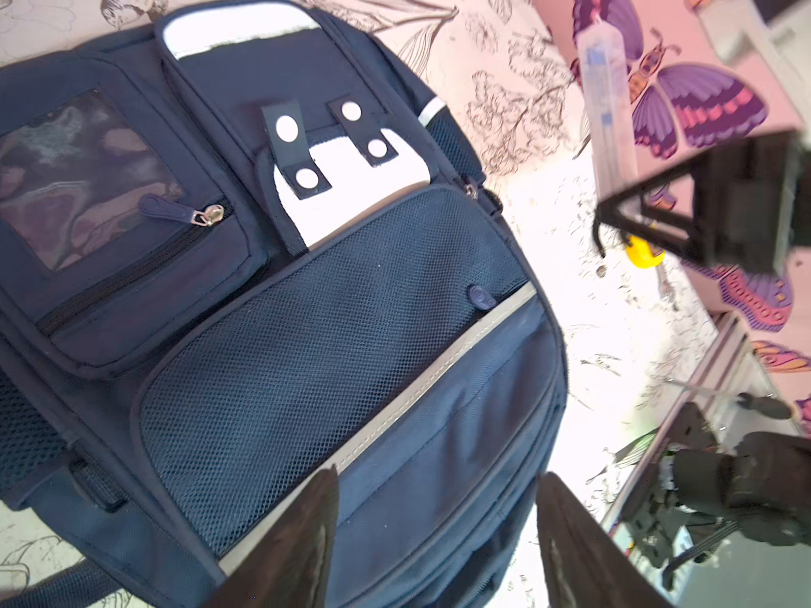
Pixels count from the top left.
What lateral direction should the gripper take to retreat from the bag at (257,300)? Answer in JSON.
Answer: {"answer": "right"}
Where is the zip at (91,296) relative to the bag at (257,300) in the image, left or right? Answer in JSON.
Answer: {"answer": "left"}
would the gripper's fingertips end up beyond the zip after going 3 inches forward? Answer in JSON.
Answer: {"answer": false}
